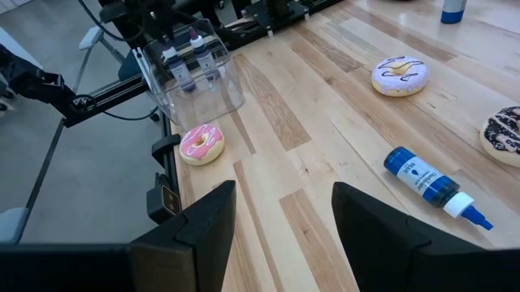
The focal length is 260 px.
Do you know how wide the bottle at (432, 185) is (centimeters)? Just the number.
3.3
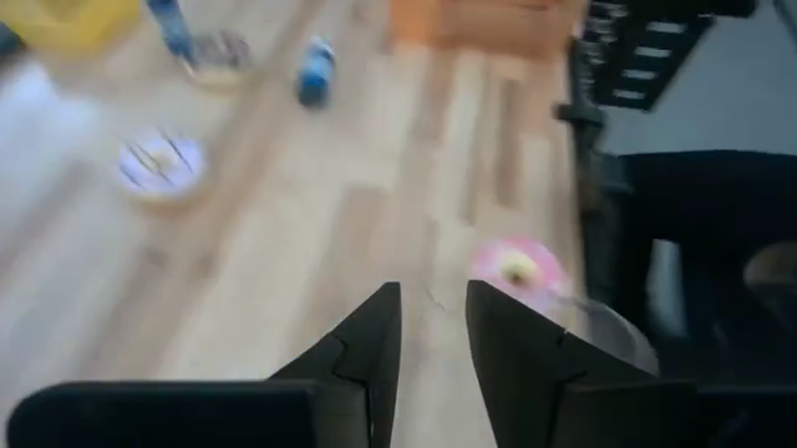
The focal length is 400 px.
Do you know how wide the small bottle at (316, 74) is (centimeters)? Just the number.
3.7
